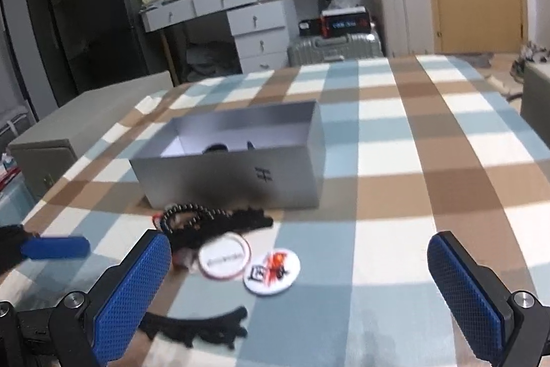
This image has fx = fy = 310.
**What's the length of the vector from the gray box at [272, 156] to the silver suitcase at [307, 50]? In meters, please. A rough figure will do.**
A string stretched from the gray box at [272, 156] to the silver suitcase at [307, 50] would measure 1.31 meters.

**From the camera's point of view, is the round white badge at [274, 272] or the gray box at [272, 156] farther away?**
Of the gray box at [272, 156] and the round white badge at [274, 272], the more remote from the camera is the gray box.

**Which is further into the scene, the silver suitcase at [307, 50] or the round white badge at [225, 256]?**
When the silver suitcase at [307, 50] and the round white badge at [225, 256] are compared by camera distance, the farther is the silver suitcase.

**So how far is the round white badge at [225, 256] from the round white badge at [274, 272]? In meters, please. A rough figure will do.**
The straight-line distance between the round white badge at [225, 256] and the round white badge at [274, 272] is 0.04 meters.

